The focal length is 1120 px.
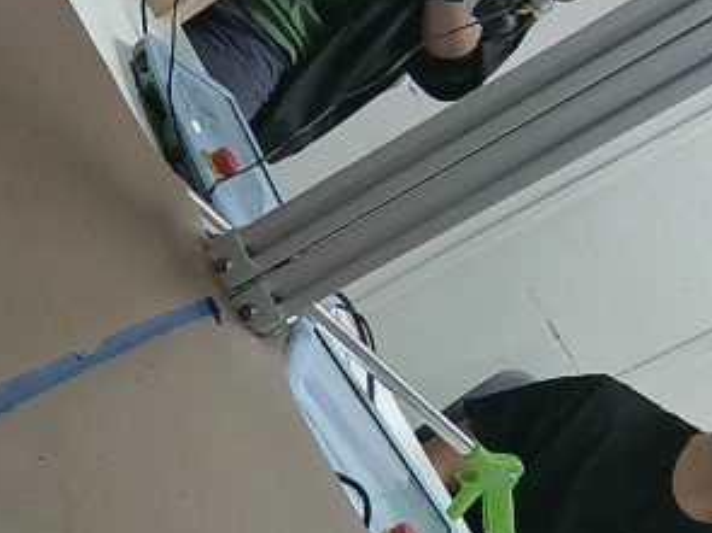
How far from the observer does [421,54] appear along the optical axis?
1.762 meters

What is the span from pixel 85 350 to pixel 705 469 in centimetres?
132.4

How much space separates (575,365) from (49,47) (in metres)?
2.077

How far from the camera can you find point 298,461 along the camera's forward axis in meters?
0.640

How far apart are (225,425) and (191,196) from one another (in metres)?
0.193

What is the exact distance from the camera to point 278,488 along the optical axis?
1.939 feet

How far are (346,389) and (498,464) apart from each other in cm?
20.8

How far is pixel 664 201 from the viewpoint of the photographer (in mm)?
2489

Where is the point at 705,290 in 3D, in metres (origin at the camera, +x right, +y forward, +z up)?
(0.741, 2.501, -0.052)

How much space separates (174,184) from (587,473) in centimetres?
107.7

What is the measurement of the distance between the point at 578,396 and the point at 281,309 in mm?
1073

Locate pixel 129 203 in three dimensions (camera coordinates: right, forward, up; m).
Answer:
(-0.124, 0.600, 0.034)

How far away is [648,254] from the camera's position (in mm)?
2507

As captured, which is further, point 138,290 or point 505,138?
point 505,138

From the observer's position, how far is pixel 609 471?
5.312ft

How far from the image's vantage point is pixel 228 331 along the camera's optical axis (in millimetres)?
639

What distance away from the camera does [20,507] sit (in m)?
0.364

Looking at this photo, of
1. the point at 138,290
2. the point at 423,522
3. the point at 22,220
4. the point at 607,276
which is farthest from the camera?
the point at 607,276

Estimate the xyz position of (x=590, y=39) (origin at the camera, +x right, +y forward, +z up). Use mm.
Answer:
(124, 621, 122)

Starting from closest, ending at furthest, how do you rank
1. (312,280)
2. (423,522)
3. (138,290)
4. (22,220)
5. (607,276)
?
(22,220) < (138,290) < (312,280) < (423,522) < (607,276)

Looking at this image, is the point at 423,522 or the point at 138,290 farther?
the point at 423,522

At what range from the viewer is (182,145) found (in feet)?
3.395
